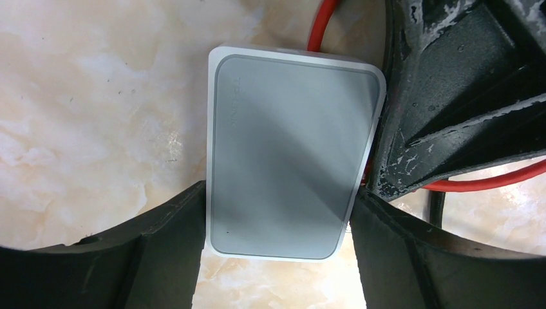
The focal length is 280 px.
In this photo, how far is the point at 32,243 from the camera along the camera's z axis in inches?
6.12

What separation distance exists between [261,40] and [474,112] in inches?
3.52

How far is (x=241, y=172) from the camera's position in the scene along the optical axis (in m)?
0.12

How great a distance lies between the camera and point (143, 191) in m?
0.15

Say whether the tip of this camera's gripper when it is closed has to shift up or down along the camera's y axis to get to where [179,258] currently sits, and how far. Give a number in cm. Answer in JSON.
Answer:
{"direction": "down", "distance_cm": 1.9}

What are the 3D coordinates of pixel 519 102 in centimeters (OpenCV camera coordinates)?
(7.3, -1.6, 8.3)

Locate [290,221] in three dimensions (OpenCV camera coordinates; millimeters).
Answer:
(6, 33, 135)

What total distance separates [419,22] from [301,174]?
7.2 centimetres

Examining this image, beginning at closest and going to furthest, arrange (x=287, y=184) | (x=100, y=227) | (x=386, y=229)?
(x=386, y=229)
(x=287, y=184)
(x=100, y=227)

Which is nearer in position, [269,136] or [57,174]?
[269,136]

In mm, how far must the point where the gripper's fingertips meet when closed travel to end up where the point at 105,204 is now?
94

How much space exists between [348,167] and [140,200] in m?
0.11

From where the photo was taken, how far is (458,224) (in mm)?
180

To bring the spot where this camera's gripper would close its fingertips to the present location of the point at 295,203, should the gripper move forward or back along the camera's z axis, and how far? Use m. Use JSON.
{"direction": "back", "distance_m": 0.019}

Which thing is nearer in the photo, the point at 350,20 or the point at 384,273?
the point at 384,273

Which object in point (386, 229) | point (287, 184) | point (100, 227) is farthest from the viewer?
point (100, 227)

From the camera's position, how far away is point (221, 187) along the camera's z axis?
0.12m

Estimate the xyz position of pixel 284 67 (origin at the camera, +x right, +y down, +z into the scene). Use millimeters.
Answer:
(2, -32, 103)

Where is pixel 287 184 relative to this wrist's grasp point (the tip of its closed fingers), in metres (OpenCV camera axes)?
(0.004, -0.006, -0.024)

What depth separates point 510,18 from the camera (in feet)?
0.23

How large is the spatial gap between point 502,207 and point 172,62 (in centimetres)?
21.5

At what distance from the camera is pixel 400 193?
0.427 ft

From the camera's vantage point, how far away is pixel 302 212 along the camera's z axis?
0.13 meters

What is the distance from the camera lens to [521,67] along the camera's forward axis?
86mm

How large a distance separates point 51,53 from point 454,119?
0.545ft

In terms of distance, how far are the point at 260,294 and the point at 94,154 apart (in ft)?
0.44

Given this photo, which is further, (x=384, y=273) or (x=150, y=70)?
(x=150, y=70)
